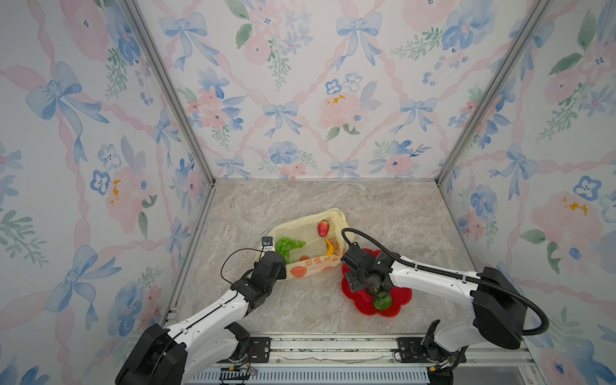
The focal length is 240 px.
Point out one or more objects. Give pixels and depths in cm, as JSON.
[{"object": "aluminium base rail frame", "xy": [287, 358], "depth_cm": 74.3}]
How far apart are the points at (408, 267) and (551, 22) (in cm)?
82.0
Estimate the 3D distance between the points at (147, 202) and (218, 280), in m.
0.37
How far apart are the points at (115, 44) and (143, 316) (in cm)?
81.0
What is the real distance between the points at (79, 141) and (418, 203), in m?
1.20
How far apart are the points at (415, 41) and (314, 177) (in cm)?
68.9
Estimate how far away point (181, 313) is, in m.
0.83
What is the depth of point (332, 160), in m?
1.18
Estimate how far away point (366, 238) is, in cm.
62.5
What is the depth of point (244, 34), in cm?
77.8
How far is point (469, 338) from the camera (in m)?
0.55
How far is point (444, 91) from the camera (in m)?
0.92
